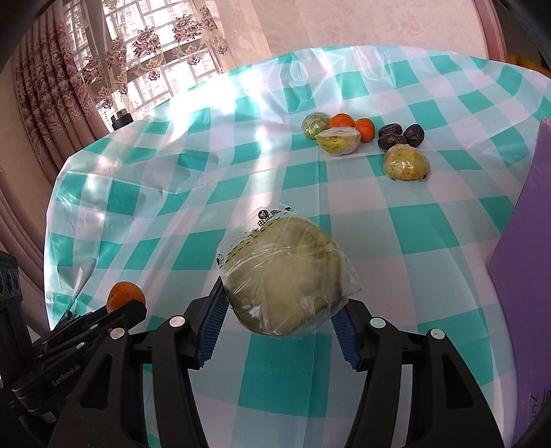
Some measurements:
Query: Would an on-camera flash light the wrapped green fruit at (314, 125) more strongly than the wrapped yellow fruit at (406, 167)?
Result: no
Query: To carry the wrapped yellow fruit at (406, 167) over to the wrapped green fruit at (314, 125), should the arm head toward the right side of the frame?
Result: no
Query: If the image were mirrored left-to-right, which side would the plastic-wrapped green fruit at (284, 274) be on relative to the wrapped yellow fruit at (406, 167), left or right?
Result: right
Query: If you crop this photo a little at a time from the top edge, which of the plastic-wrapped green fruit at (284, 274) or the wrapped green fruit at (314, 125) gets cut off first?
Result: the wrapped green fruit
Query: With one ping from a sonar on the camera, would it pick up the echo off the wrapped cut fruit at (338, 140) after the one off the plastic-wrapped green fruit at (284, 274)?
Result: yes
